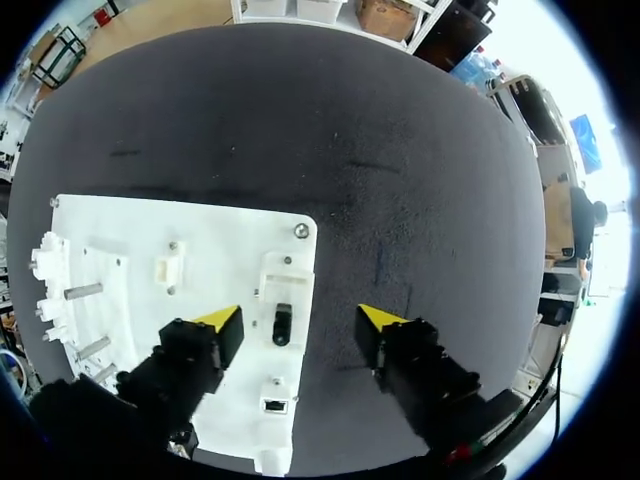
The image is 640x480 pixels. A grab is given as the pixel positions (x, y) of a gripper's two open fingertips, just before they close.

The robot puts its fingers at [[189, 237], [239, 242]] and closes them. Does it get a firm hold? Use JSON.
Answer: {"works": false, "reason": "misses"}

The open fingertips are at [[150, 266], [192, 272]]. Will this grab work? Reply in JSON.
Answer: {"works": true}

